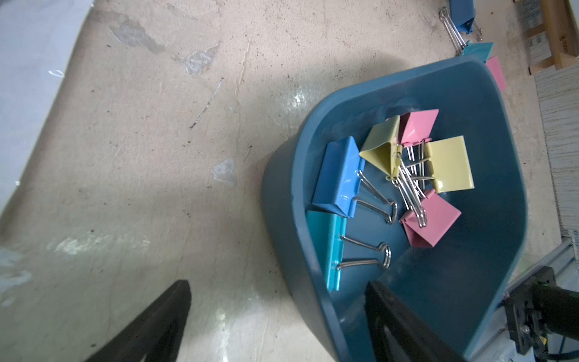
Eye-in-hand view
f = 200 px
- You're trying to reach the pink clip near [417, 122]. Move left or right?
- Right.
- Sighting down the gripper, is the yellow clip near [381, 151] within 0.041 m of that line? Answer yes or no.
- No.
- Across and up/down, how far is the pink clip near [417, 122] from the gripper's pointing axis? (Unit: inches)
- 4.9 in to the right / 1.8 in up.
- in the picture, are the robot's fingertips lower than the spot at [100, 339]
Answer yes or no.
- No.
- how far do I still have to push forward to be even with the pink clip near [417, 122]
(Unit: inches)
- 5.1 in.
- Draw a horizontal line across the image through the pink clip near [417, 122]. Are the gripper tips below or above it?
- Below.
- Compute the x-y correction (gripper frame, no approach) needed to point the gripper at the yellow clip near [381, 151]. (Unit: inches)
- 3.1 in to the right / 1.2 in up.
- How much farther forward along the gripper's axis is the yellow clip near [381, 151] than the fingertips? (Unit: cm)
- 9.2 cm.
